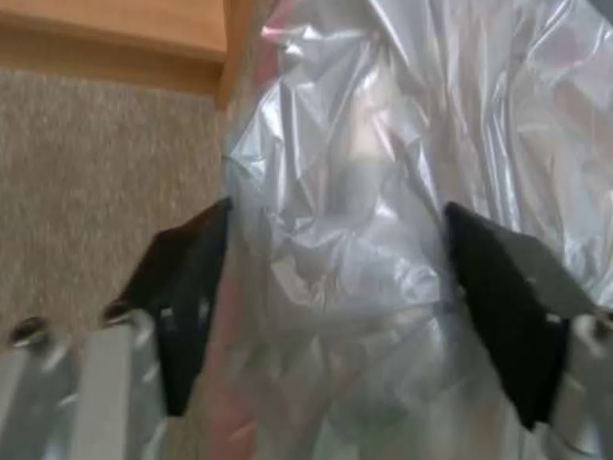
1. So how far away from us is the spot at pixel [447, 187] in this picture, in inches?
Approx. 4.7 inches.
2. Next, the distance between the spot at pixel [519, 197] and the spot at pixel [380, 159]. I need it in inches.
Approx. 1.8 inches.
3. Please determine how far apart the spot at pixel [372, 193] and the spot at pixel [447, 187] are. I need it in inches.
Approx. 1.0 inches.
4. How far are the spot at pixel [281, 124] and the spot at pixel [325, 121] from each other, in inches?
Approx. 0.5 inches.
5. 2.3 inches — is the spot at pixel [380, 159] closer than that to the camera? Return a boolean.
False
